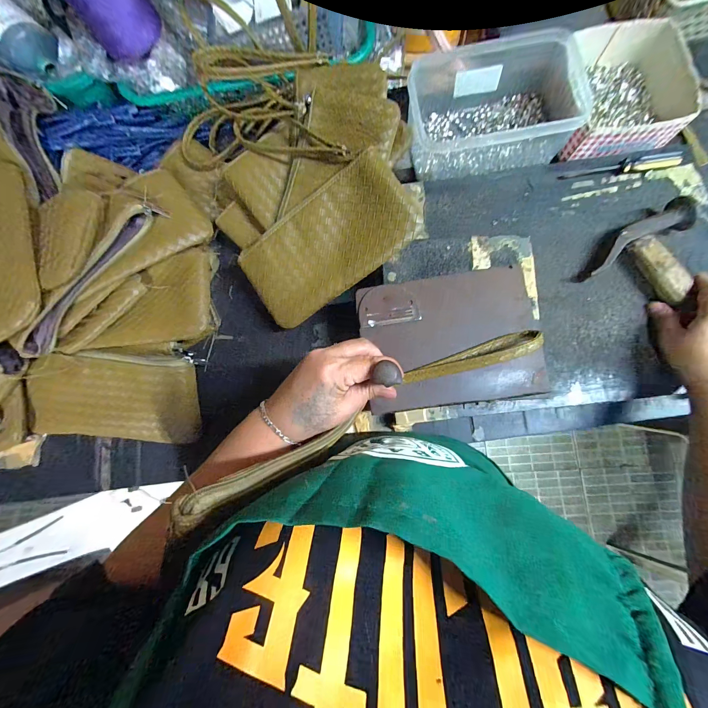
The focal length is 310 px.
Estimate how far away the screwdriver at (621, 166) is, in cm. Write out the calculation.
Edges: (558, 174), (683, 158)
True size across the line of sight ≈ 15.5 cm
Apparent size = sqrt((683 - 558)^2 + (174 - 158)^2) = 126 px
Depth = focal length * true size / apparent size = 310 * 15.5 / 126 = 38.1 cm
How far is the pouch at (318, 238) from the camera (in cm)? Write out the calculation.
Edges: (260, 300), (401, 184)
True size across the line of sight ≈ 21.0 cm
Apparent size = sqrt((401 - 260)^2 + (300 - 184)^2) = 183 px
Depth = focal length * true size / apparent size = 310 * 21.0 / 183 = 35.6 cm
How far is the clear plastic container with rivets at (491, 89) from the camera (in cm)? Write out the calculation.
Edges: (407, 120), (590, 89)
True size across the line of sight ≈ 24.0 cm
Apparent size = sqrt((590 - 407)^2 + (120 - 89)^2) = 186 px
Depth = focal length * true size / apparent size = 310 * 24.0 / 186 = 40.0 cm
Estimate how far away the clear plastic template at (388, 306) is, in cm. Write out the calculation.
Edges: (357, 309), (416, 300)
True size across the line of sight ≈ 6.3 cm
Apparent size = sqrt((416 - 357)^2 + (309 - 300)^2) = 60 px
Depth = focal length * true size / apparent size = 310 * 6.3 / 60 = 32.5 cm
